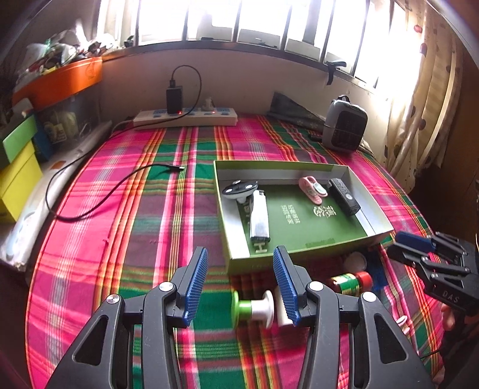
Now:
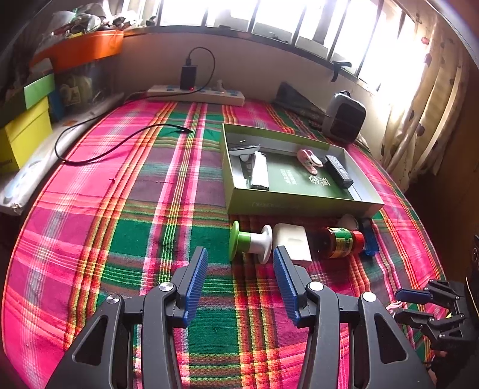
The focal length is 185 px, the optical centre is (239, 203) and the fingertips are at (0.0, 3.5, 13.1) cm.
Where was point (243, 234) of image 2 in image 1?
[244, 305]
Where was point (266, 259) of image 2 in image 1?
[270, 325]
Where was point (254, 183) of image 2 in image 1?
[254, 235]
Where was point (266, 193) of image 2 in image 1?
[266, 256]
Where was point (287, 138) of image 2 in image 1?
[287, 166]
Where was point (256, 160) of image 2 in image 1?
[254, 203]
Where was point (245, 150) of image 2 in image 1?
[242, 193]
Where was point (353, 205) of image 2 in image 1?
[361, 242]
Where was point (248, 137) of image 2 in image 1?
[244, 172]
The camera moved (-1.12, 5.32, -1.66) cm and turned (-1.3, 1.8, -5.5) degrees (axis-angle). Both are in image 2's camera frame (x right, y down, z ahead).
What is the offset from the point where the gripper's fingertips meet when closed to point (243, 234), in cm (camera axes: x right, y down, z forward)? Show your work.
In image 1: (244, 305)
Lens distortion: too large to triangulate
Depth by eye ~ 14.8 cm
Right of the camera = (x - centre x) * depth / focal length = (243 - 239) * 14.8 / 185 = 0.3 cm
Down from the camera = (y - centre y) * depth / focal length = (234 - 203) * 14.8 / 185 = 2.5 cm
From the fingertips = (right, down, depth) - fingertips = (0.3, 2.5, 14.8) - (0.0, 3.5, 13.1) = (0.3, -1.0, 1.7) cm
If I closed now, would that point be between the fingertips? no
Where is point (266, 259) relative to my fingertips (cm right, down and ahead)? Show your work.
In image 1: (270, 325)
Lens distortion: too large to triangulate
Depth by eye ~ 14.6 cm
Right of the camera ~ 2.3 cm
Down from the camera ~ 4.6 cm
From the fingertips = (right, down, depth) - fingertips = (2.3, 4.6, 14.6) - (0.0, 3.5, 13.1) = (2.3, 1.1, 1.5) cm
If I closed now, would that point be between the fingertips? maybe
